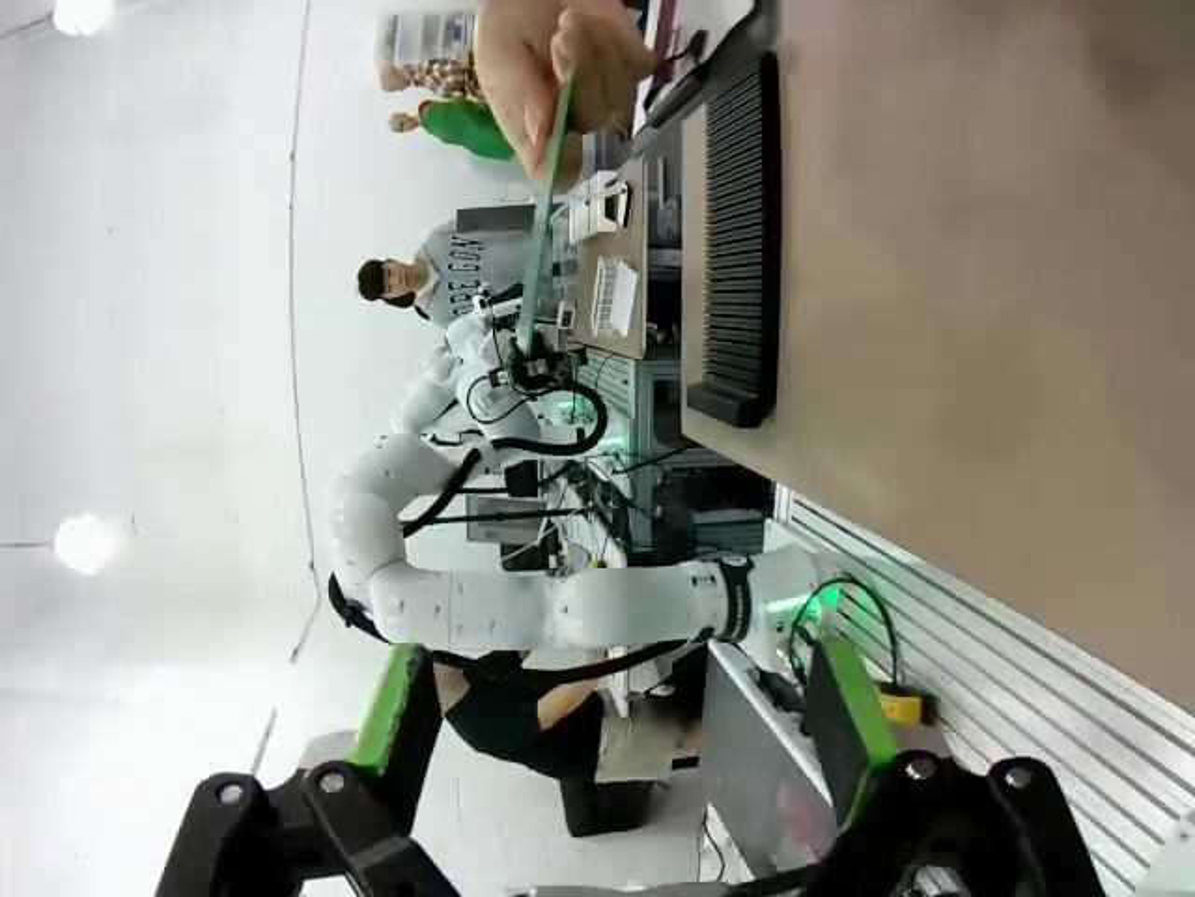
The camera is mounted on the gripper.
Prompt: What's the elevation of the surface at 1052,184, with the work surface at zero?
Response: It's 0.0 inches up.

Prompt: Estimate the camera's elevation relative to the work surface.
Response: The camera is at 14.7 inches.

